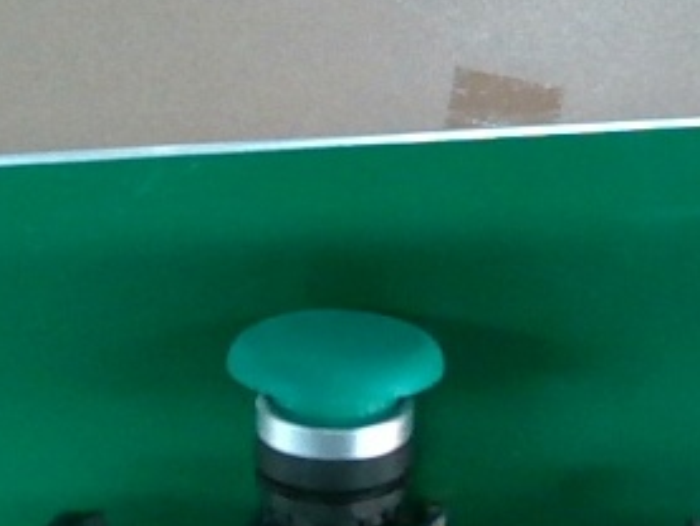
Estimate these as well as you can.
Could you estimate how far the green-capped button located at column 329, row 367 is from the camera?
17.9 centimetres
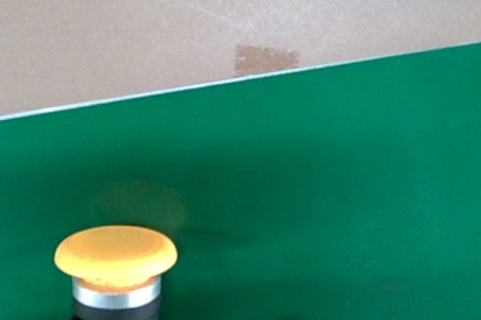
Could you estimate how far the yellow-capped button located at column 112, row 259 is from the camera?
16.4 centimetres
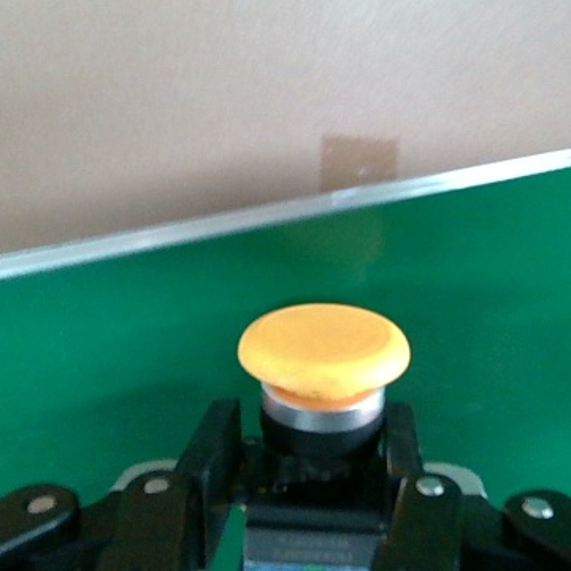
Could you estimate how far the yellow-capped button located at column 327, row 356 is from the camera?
13.3 centimetres
